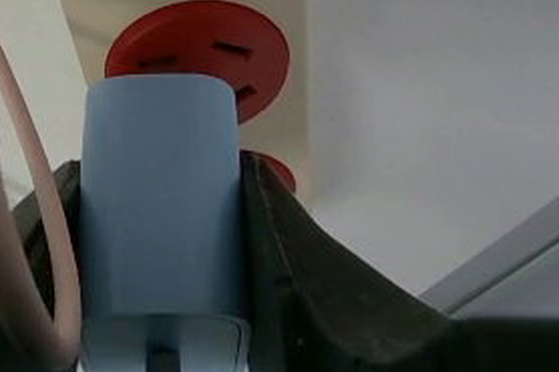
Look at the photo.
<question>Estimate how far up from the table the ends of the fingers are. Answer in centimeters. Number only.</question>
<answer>4.3</answer>
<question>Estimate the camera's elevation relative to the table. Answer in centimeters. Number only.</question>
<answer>12.9</answer>
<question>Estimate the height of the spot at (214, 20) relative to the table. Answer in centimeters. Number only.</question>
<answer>2.8</answer>
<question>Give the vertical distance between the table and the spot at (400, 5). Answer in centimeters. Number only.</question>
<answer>0.0</answer>
